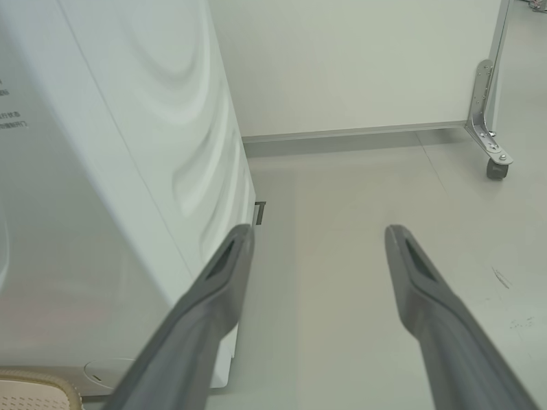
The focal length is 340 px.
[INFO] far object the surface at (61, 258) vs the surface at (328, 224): The surface at (328, 224).
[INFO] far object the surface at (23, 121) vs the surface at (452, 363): The surface at (23, 121).
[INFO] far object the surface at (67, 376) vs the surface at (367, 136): The surface at (367, 136).
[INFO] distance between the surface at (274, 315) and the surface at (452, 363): 0.561 m.
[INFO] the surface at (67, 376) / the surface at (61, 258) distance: 0.249 m.
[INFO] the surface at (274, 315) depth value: 0.597 m.
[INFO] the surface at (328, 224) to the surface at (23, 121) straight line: 0.621 m.
